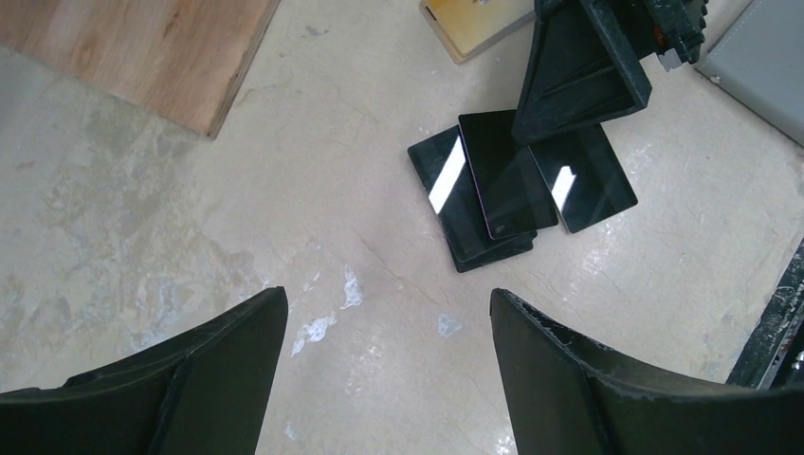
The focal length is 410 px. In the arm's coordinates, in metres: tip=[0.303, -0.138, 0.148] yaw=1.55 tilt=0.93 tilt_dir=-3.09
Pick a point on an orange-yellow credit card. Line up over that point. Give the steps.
Orange-yellow credit card: pixel (473, 23)
Going straight down, the gripper lands at: (414, 282)
Offset right in the image ~ 0.041 m
Offset up in the image ~ 0.177 m
Image right, in the arm's axes = (cos(yaw), sin(yaw)) = (cos(1.55), sin(1.55)) = (0.021, 1.000)
Image up, in the arm's axes = (-sin(yaw), cos(yaw)) = (-1.000, 0.021)
Move = offset right * image right + offset up * image up = 0.041 * (0.021, 1.000) + 0.177 * (-1.000, 0.021) = (-0.176, 0.045) m
New position = tip + move = (0.303, -0.138) + (-0.176, 0.045) = (0.127, -0.093) m
Distance to move = sqrt((-0.176)**2 + 0.045**2) = 0.182 m
Lined up before moving (within 0.02 m)? 0.182 >= 0.02, so no
